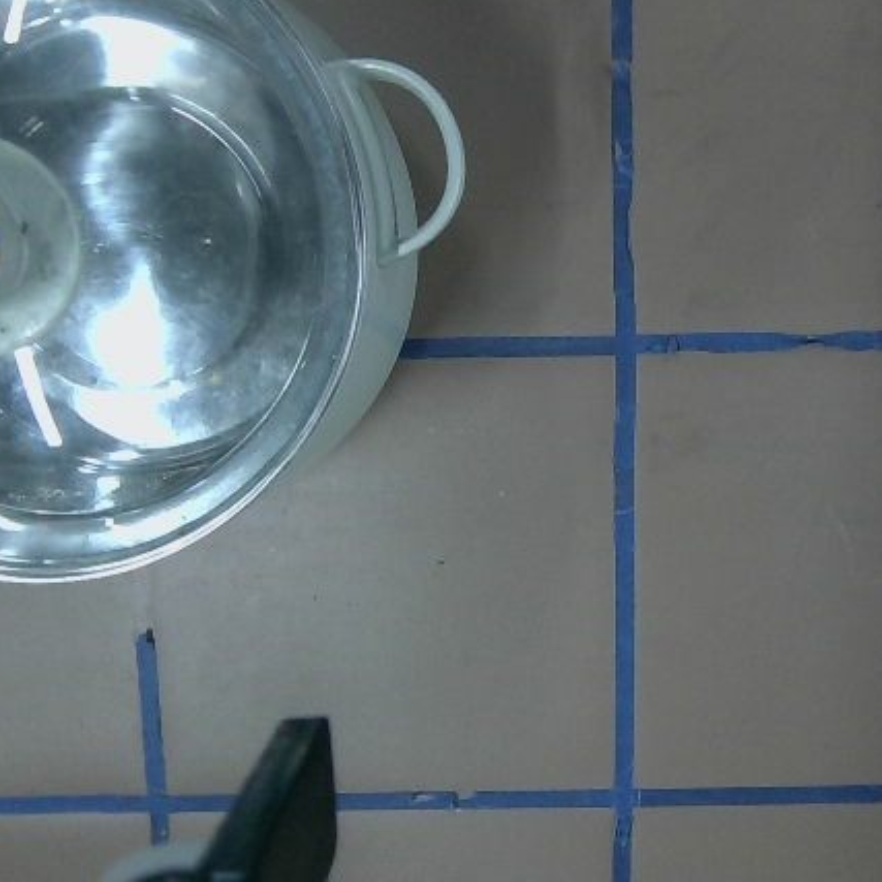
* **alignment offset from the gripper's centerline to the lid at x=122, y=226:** left by 18.9 centimetres and up by 9.7 centimetres
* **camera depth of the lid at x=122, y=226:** 39.8 centimetres
